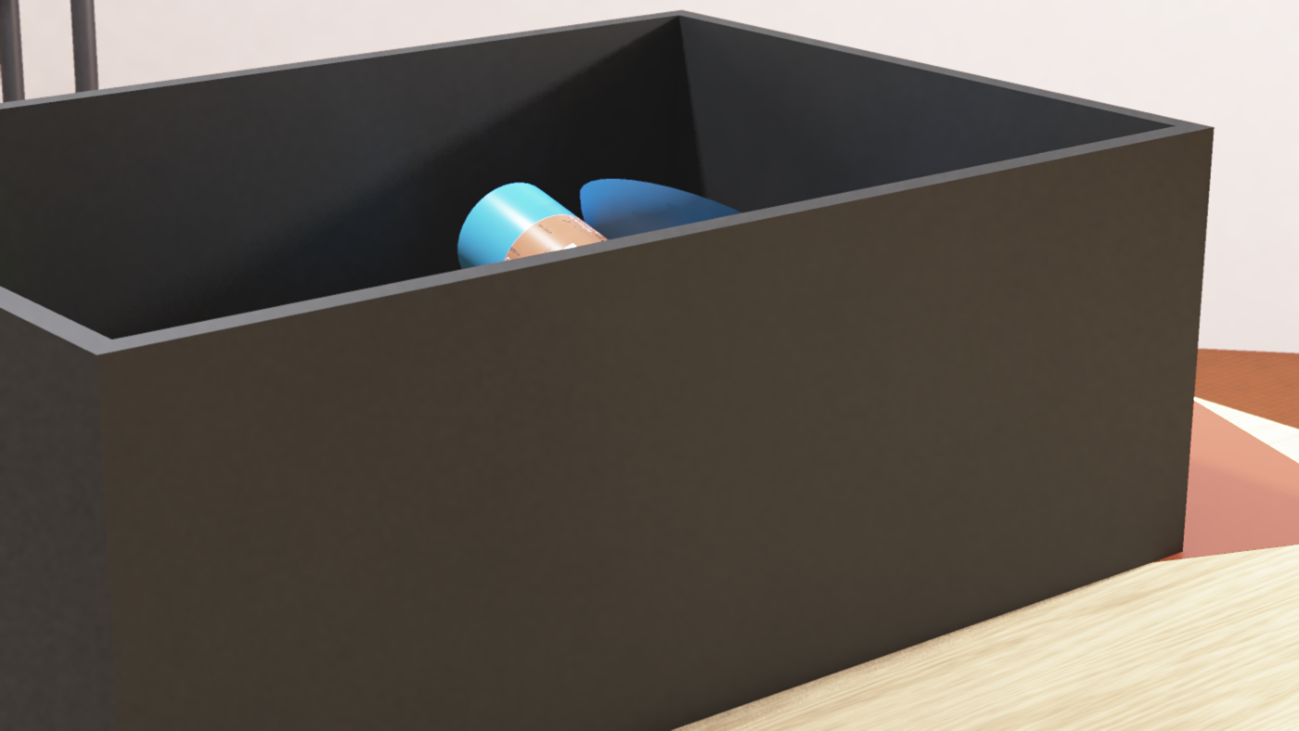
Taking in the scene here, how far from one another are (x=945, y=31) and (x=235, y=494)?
148.30 inches

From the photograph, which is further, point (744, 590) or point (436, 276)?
point (744, 590)

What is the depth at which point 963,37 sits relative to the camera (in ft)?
15.189

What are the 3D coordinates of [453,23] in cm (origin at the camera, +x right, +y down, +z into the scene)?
(-34.9, -60.8, 474.6)

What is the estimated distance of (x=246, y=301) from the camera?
142.2 cm

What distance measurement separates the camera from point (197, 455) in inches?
37.86

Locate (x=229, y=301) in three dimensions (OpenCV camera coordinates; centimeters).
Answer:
(-22.2, -3.4, 141.5)

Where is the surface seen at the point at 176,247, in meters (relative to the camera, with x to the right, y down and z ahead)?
(-0.245, -0.061, 1.386)

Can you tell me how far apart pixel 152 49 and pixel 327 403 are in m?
3.965

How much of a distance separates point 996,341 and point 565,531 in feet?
0.825

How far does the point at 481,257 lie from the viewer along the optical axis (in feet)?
4.530

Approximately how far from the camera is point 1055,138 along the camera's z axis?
135.3 cm

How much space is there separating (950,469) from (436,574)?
0.287 m

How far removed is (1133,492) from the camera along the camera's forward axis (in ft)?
4.322

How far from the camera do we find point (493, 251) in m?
1.373

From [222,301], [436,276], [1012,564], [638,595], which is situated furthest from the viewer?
[222,301]

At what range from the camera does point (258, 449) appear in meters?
0.978

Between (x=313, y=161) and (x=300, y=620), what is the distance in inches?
18.44

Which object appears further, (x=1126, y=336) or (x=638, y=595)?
(x=1126, y=336)

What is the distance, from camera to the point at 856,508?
3.911 ft

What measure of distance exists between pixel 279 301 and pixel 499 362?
16.54 inches

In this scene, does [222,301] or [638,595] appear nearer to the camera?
[638,595]

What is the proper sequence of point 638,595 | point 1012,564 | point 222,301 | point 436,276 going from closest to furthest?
point 436,276 → point 638,595 → point 1012,564 → point 222,301
